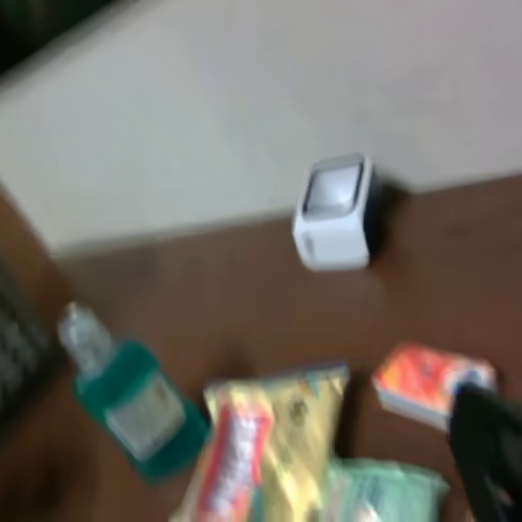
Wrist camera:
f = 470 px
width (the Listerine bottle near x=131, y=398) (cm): 6.7
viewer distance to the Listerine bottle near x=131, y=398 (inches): 15.2
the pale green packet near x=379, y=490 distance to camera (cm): 29.4
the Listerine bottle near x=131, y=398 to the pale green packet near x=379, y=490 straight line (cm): 19.5
